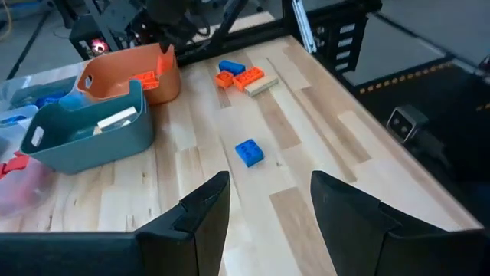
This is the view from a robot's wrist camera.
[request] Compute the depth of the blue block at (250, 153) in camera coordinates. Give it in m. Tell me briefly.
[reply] Maybe 0.411 m.
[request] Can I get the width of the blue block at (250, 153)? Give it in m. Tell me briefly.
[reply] About 0.034 m.
